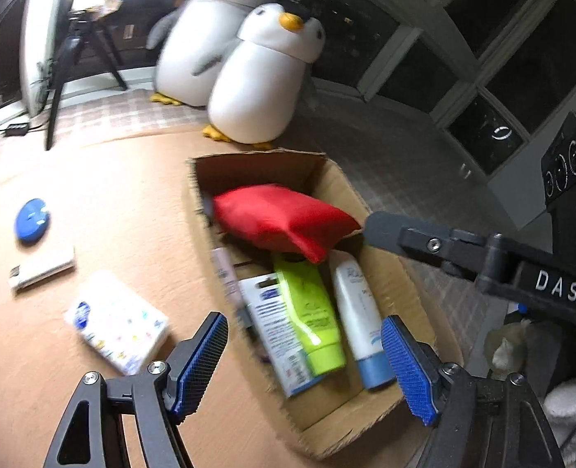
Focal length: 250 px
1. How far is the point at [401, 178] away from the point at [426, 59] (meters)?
It comes to 0.678 meters.
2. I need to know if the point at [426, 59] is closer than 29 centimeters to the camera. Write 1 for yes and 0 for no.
0
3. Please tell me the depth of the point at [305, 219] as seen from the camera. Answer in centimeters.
It's 20.7 centimeters away.
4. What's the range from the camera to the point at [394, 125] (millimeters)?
The camera is 735 millimeters from the point at [394, 125].
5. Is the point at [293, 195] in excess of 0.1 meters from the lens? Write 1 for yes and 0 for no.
1
